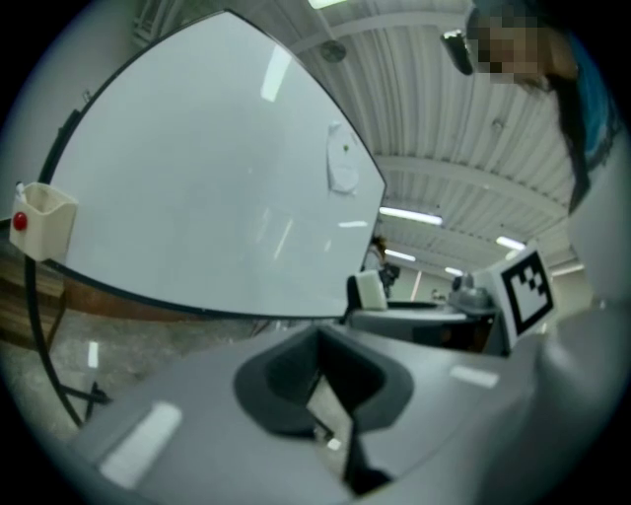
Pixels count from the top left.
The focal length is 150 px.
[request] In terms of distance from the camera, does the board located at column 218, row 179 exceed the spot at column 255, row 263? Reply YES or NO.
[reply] NO
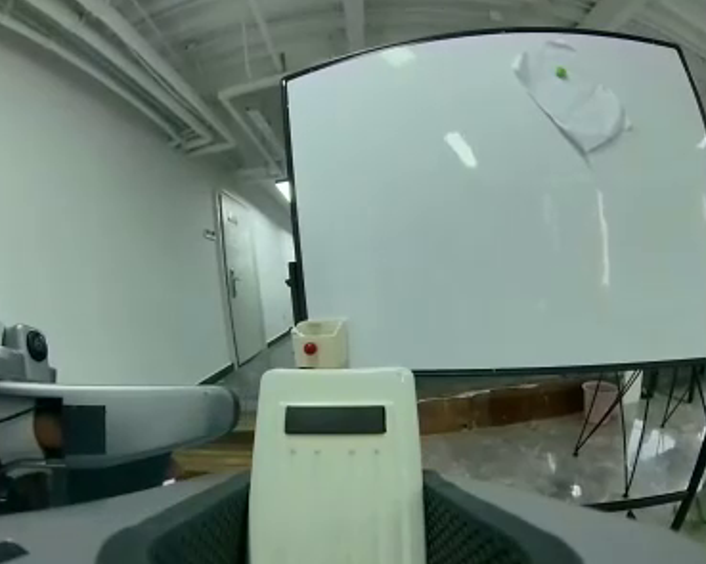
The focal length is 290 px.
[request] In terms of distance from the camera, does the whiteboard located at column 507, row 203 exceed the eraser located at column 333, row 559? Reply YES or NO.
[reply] YES
